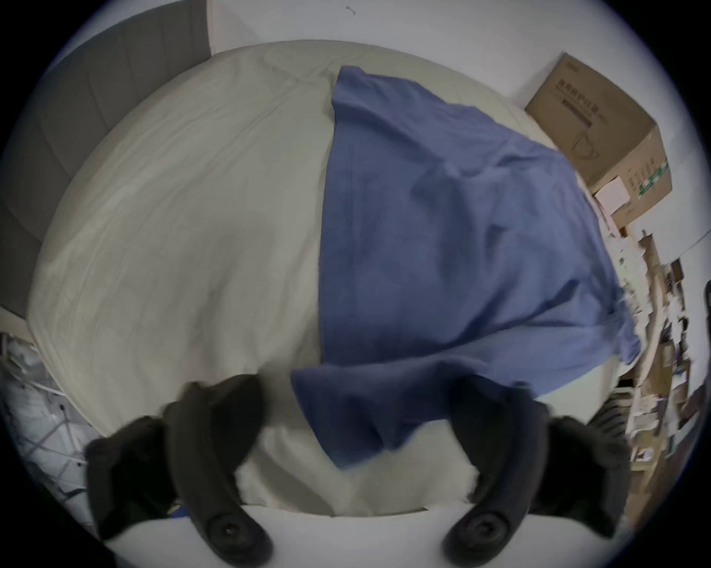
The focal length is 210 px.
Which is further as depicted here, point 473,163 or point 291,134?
point 473,163

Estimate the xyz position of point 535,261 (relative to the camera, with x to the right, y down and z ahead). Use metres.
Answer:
(0.172, -0.022, 0.153)

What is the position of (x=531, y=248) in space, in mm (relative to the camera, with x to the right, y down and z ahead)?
(173, -36, 157)

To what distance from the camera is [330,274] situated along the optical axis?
125 mm

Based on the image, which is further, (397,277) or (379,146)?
(379,146)

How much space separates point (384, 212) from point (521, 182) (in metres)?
0.21

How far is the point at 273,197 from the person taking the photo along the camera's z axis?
132 mm

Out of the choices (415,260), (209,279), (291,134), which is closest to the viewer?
(209,279)

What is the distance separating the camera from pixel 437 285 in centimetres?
13.2

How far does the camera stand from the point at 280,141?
153 mm

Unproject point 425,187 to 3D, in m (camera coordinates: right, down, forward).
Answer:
(0.058, -0.081, 0.158)

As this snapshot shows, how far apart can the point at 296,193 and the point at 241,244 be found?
0.05 meters

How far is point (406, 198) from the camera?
0.496 ft

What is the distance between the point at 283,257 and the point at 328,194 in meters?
0.06

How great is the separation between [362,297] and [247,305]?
6.7cm

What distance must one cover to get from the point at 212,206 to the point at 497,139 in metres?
0.38

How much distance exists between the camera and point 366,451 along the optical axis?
0.286 feet

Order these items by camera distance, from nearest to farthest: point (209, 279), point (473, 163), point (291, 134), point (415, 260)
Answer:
point (209, 279) < point (415, 260) < point (291, 134) < point (473, 163)

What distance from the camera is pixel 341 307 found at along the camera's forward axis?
0.12 meters

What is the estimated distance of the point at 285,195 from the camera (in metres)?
0.13

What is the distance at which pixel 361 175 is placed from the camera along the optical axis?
0.15 metres

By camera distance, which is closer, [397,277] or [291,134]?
[397,277]

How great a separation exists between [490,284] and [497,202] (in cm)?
9.5
